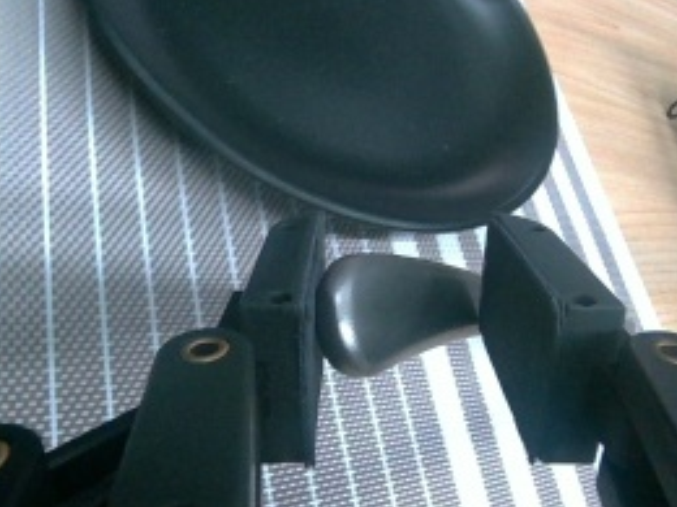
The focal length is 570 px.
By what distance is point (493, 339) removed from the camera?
0.103m

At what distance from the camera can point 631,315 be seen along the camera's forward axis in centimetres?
26.6

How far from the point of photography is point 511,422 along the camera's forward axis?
0.204 metres

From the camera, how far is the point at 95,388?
5.66 inches

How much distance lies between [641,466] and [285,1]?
0.697 feet

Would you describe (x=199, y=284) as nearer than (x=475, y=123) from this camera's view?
Yes

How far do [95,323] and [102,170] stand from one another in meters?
0.047

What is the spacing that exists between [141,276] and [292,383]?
3.78 inches

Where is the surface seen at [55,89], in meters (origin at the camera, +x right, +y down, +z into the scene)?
(-0.085, -0.050, 0.171)

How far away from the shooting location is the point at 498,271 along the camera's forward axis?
100 mm

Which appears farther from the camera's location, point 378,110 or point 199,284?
point 378,110

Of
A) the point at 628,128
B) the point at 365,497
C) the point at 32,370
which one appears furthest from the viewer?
the point at 628,128

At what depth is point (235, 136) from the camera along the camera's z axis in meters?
0.168

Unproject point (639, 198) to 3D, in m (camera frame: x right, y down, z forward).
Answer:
(0.173, -0.031, 0.317)

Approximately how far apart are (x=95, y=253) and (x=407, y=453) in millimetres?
111

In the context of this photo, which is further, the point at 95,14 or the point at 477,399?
the point at 477,399

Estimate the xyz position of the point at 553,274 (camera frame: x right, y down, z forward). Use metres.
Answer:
(0.032, 0.003, 0.084)

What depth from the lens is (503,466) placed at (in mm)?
195

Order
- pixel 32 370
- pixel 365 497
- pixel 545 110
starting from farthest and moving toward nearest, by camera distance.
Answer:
pixel 545 110 > pixel 365 497 > pixel 32 370

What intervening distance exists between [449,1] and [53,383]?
245 millimetres

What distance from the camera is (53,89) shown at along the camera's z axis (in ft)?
0.561

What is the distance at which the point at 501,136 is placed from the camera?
241mm
